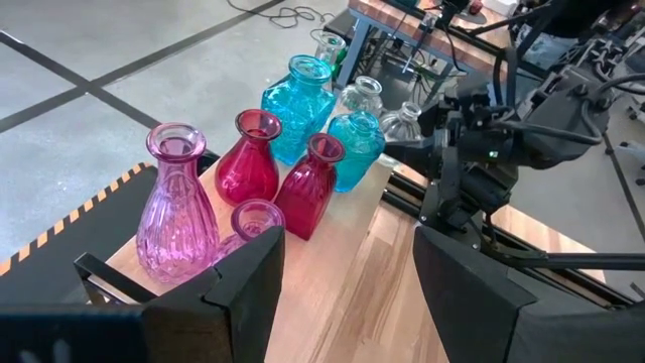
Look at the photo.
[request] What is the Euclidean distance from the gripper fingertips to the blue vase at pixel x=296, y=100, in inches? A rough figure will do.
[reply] 11 in.
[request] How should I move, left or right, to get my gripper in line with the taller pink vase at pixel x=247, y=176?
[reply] Left.
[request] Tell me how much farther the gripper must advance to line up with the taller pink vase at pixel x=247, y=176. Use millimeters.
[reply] 213 mm.
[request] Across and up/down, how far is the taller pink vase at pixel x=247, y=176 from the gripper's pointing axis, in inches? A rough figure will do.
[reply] Left by 3 in / down by 2 in.
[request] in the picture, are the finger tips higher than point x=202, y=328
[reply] Yes.
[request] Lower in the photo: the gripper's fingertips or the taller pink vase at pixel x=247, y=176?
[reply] The gripper's fingertips.
